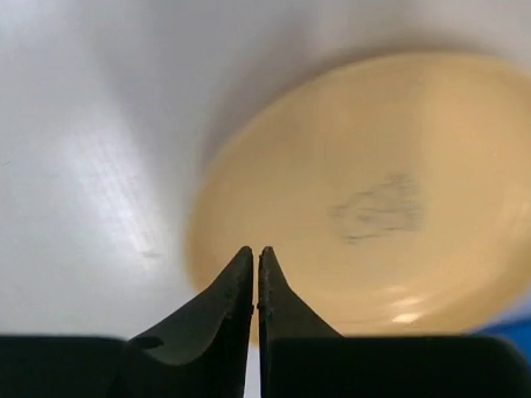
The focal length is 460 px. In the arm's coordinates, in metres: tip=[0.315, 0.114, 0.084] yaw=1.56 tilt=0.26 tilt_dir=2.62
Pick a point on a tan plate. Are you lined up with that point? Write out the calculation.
Tan plate: pixel (411, 184)
Spot straight below the gripper: (240, 143)
Error right in the image ≈ 0.083 m
Error up in the image ≈ -0.028 m
Image right, in the arm's axes = (cos(yaw), sin(yaw)) = (cos(1.56), sin(1.56)) = (0.011, 1.000)
Image up, in the arm's axes = (-sin(yaw), cos(yaw)) = (-1.000, 0.011)
Move = error right × image right + error up × image up = 0.083 × (0.011, 1.000) + (-0.028) × (-1.000, 0.011) = (0.029, 0.083) m
Target = tip + move = (0.315, 0.114) + (0.029, 0.083) = (0.344, 0.197) m
Distance to move = √(0.029² + 0.083²) = 0.088 m
Lined up (within 0.02 m)? 0.088 ≥ 0.02, so no
